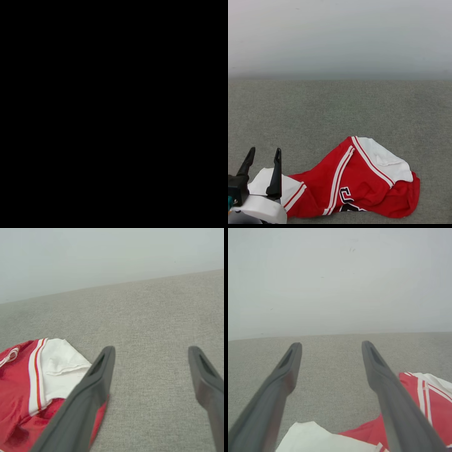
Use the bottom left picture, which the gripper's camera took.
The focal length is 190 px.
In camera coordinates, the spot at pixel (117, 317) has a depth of 350 millimeters.
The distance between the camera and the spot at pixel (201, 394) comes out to 80 millimeters.
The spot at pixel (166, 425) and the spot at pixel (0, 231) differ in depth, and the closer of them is the spot at pixel (166, 425).
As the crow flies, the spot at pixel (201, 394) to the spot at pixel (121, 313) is 288 millimeters.
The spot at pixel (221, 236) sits 469 millimeters from the camera.
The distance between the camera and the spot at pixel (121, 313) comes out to 356 millimeters.
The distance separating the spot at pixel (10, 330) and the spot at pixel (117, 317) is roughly 244 millimeters.
